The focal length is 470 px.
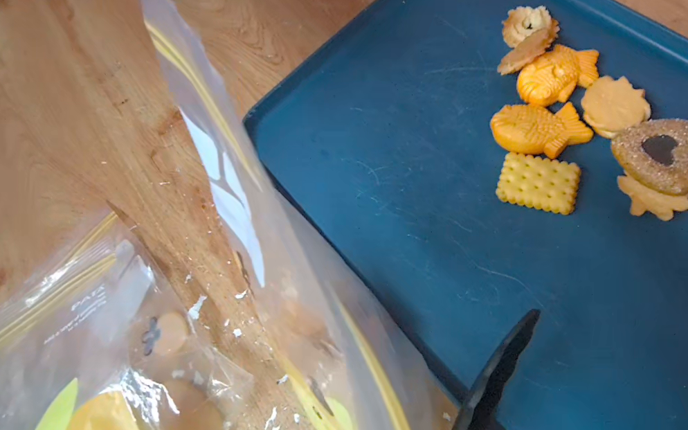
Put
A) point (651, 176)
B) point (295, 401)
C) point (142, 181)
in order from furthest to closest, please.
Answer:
point (142, 181) > point (295, 401) > point (651, 176)

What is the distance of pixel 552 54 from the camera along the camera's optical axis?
30.8 centimetres

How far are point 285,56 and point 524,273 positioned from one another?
272 millimetres

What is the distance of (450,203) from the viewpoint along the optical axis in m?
0.304

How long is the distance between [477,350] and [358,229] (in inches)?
4.33

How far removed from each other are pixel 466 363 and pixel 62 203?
347mm

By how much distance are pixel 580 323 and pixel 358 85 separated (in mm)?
233

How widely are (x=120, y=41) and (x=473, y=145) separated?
0.366m

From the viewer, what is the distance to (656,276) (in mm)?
240

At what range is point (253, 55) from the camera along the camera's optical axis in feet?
1.429

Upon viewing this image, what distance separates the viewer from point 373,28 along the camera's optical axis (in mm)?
398

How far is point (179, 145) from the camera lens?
0.412 m

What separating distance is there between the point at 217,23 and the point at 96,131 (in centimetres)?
13.9

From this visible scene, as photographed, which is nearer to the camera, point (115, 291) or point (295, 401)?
point (295, 401)

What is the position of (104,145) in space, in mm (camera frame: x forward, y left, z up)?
(438, 197, 53)

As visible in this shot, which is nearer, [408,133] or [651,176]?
[651,176]

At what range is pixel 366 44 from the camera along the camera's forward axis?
0.392 metres

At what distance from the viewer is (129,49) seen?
488 millimetres

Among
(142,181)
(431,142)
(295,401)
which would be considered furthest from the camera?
(142,181)

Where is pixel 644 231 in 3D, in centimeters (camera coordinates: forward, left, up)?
(25.4, -18.0, -0.9)

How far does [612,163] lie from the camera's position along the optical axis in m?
0.279

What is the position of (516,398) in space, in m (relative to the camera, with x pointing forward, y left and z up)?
(0.239, -0.095, -0.094)

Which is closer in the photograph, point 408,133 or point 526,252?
point 526,252
